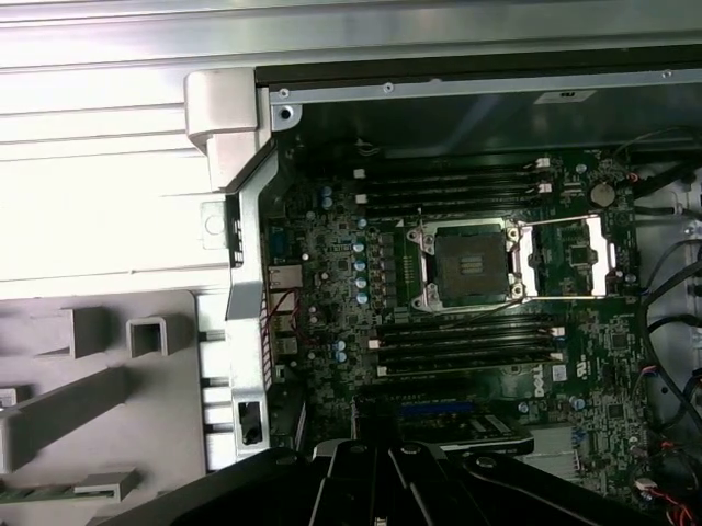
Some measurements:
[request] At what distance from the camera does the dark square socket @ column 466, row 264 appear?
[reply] Roughly 0.356m
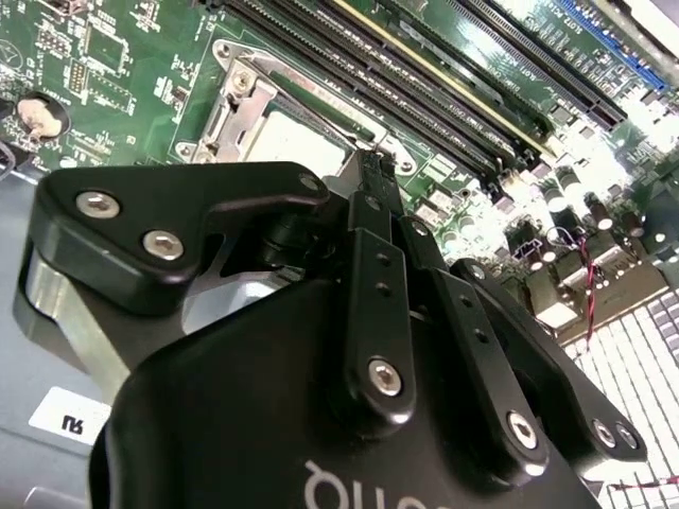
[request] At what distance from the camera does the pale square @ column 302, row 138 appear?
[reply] Roughly 0.191m
